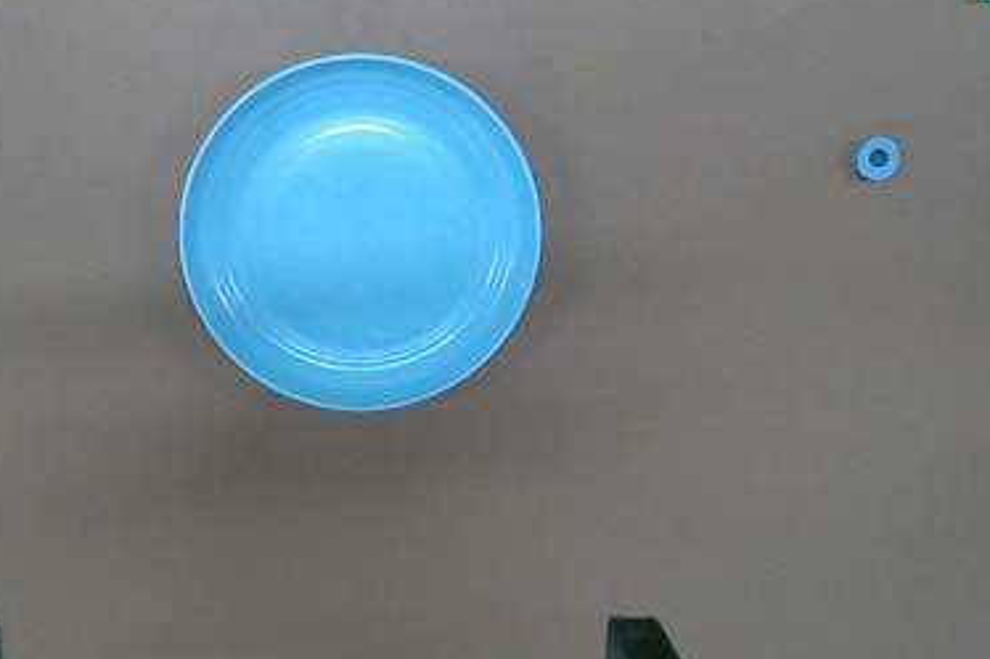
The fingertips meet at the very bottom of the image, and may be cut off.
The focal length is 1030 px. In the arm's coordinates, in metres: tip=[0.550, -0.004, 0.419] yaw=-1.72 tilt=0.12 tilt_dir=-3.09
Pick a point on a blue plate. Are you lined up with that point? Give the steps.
Blue plate: at (358, 207)
Spot straight below the gripper: (333, 211)
Error right in the image ≈ 0.014 m
Error up in the image ≈ 0.002 m
Image right, in the arm's axes = (cos(yaw), sin(yaw)) = (cos(-1.72), sin(-1.72)) = (-0.149, -0.989)
Image up, in the arm's axes = (-sin(yaw), cos(yaw)) = (0.989, -0.149)
Move = error right × image right + error up × image up = 0.014 × (-0.149, -0.989) + 0.002 × (0.989, -0.149) = (0.000, -0.014) m
New position = tip + move = (0.550, -0.004) + (0.000, -0.014) = (0.550, -0.018) m
Distance to move = √(0.000² + (-0.014)²) = 0.014 m
Lined up (within 0.02 m)? 0.014 < 0.02, so yes
